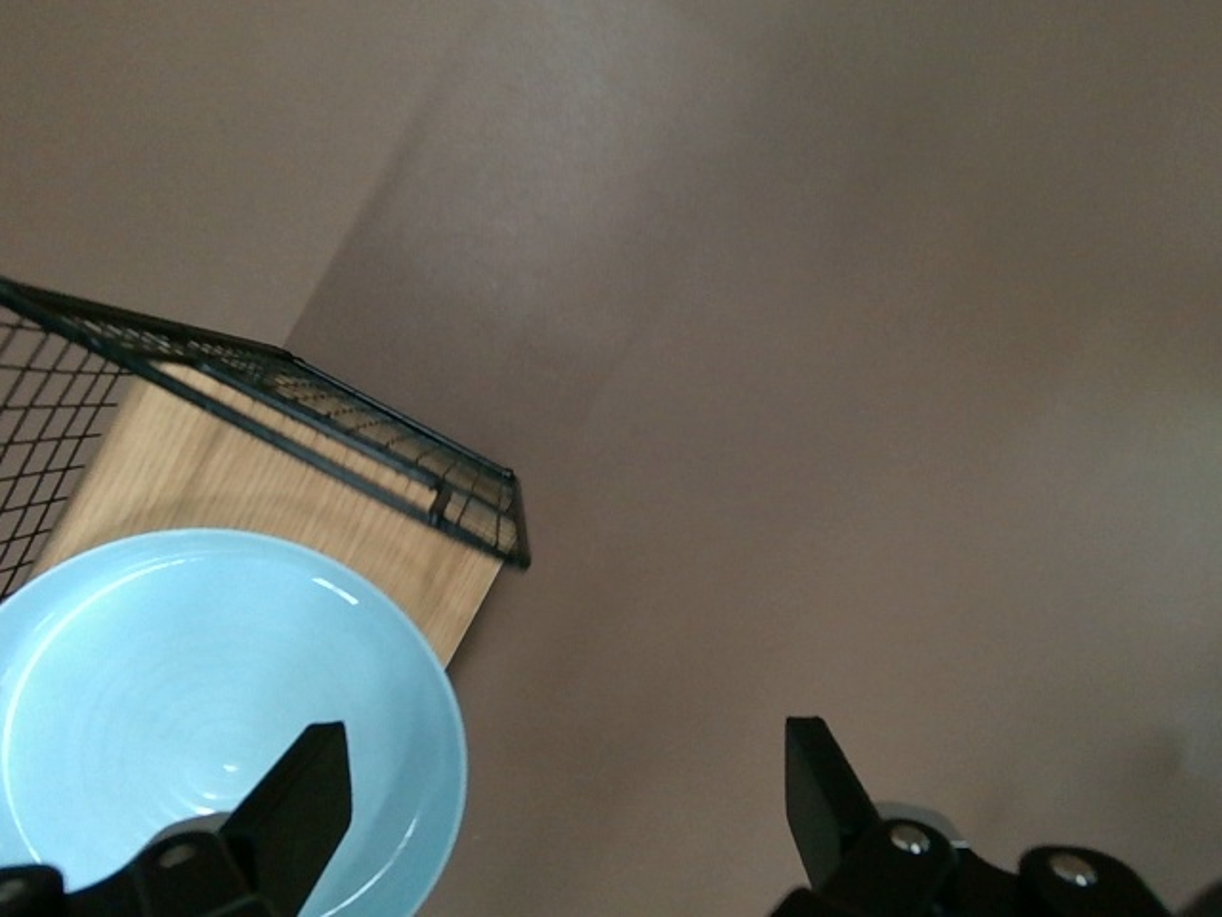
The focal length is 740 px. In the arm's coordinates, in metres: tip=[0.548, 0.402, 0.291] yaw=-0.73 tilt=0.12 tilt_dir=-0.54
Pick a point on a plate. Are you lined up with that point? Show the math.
Plate: pixel (189, 707)
Going straight down, the gripper lands at: (539, 514)
Offset right in the picture ≈ -0.133 m
Offset up in the picture ≈ -0.040 m
Picture right, in the arm's axes = (cos(yaw), sin(yaw)) = (cos(-0.73), sin(-0.73)) = (0.745, -0.667)
Picture up, in the arm's axes = (-sin(yaw), cos(yaw)) = (0.667, 0.745)
Move = offset right · picture right + offset up · picture up = -0.133 · (0.745, -0.667) + (-0.040) · (0.667, 0.745) = (-0.126, 0.059) m
New position = tip + move = (0.548, 0.402) + (-0.126, 0.059) = (0.422, 0.461) m
Length of the move = √((-0.126)² + 0.059²) = 0.139 m
Lined up (within 0.02 m)? 0.139 ≥ 0.02, so no
